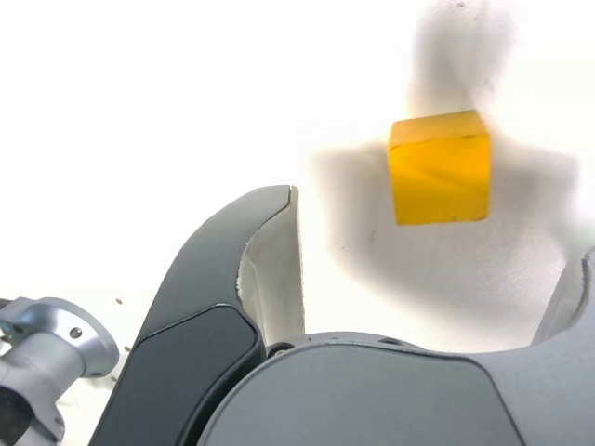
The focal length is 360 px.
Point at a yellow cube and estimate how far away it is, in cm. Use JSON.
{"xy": [439, 153], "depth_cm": 15.4}
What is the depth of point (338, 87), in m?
0.189
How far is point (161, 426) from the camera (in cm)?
5.6
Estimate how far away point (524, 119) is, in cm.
17.2
